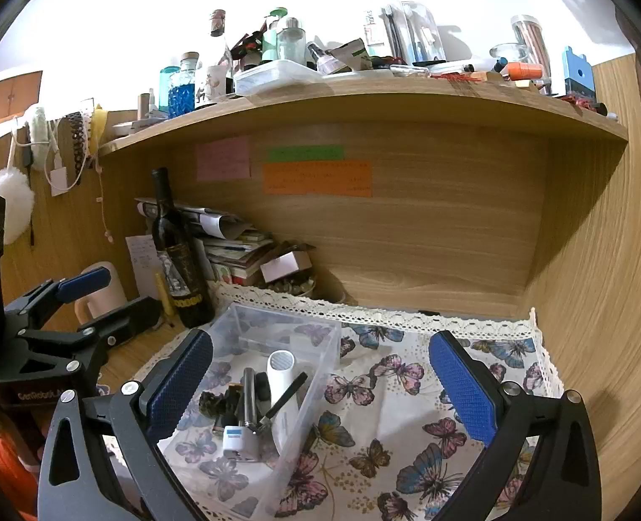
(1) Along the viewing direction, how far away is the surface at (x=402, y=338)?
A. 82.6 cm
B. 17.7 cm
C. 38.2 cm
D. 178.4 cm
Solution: C
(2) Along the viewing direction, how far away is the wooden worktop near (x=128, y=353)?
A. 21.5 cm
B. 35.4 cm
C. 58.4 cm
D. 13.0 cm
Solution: B
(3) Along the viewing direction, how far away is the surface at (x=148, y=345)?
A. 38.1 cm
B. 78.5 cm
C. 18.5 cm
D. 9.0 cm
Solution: A
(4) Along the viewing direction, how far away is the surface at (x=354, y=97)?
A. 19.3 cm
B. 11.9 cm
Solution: A
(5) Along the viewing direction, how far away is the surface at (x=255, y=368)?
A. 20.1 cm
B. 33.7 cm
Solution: B
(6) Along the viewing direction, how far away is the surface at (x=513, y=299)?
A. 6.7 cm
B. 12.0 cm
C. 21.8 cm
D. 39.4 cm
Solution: D
